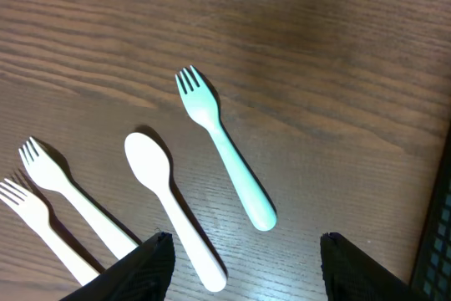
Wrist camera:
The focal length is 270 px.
- In a top-to-bottom list of what's in the photo, would the pale plastic fork at (18,197) be placed ahead of the teal fork at (199,99)?
= no
- Trimming the image upward from its lower edge, which of the pale plastic fork at (18,197) or the teal fork at (199,99) is the last to be trimmed off?
= the teal fork
- Printed on a clear overhead transparency and flipped over, which side of the teal fork at (199,99) would the pale plastic fork at (18,197) show up on, left or right?
= right
- To close the gap between the pale plastic fork at (18,197) and the teal fork at (199,99) by moving only the pale plastic fork at (18,197), which way should the arm slide it in the image, right or left?
= right
